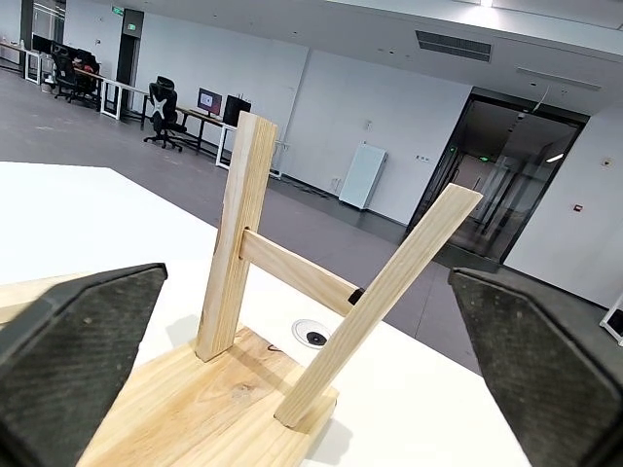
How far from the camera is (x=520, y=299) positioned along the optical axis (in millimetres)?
66

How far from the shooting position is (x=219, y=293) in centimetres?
25.5

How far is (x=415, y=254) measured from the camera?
0.187 m

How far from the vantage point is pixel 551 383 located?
2.26 inches

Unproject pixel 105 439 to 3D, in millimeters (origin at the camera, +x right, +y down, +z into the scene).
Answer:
(-126, 116, 182)

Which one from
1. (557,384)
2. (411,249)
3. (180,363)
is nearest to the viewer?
(557,384)

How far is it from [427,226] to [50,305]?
0.178 metres

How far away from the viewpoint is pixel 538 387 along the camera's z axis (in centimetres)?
6.1

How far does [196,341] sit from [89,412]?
0.217 m

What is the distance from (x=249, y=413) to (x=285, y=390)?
4.0cm

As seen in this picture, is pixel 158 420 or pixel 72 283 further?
pixel 158 420

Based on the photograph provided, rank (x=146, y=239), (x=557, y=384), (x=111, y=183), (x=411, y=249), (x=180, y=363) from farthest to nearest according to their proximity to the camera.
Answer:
1. (x=111, y=183)
2. (x=146, y=239)
3. (x=180, y=363)
4. (x=411, y=249)
5. (x=557, y=384)

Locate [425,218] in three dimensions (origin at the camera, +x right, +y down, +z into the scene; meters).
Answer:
(0.072, -0.021, 0.184)

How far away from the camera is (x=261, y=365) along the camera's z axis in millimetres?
277

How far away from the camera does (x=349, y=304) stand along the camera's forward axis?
21.9 cm

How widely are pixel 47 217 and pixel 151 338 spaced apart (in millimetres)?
306

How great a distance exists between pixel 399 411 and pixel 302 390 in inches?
5.95

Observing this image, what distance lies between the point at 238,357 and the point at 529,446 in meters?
0.248

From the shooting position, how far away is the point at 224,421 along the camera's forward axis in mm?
216

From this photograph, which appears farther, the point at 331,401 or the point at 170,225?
the point at 170,225

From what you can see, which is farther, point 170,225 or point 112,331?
point 170,225

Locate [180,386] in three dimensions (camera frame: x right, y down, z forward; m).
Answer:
(-0.100, 0.104, 0.228)

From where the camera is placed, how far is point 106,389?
0.067 m
